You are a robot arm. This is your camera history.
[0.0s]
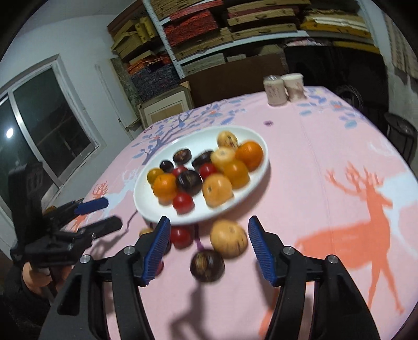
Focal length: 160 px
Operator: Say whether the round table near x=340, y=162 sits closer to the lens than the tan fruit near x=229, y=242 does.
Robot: No
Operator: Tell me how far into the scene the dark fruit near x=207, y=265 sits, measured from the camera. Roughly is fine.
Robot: 15 cm
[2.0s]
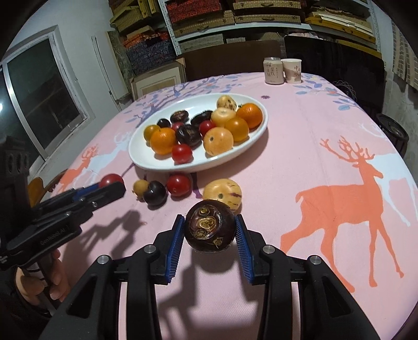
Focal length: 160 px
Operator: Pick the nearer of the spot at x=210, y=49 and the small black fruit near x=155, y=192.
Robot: The small black fruit near x=155, y=192
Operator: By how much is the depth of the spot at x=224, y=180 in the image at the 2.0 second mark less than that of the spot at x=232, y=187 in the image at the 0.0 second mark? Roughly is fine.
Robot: 6 cm
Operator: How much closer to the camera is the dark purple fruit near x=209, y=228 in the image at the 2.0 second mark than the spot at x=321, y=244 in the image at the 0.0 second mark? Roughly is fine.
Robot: 3 cm
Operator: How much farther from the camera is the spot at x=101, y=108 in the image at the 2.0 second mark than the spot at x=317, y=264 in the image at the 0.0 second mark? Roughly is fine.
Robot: 111 cm
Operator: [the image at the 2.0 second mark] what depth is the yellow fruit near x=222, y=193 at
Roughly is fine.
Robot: 16 cm
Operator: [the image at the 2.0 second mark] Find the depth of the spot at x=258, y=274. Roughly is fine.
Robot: 6 cm
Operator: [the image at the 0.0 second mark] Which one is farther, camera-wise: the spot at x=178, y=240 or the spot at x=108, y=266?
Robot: The spot at x=178, y=240
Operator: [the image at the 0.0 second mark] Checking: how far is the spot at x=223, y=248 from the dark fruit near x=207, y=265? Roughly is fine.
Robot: 3 cm
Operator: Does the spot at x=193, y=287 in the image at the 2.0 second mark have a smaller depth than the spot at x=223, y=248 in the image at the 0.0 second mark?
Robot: Yes
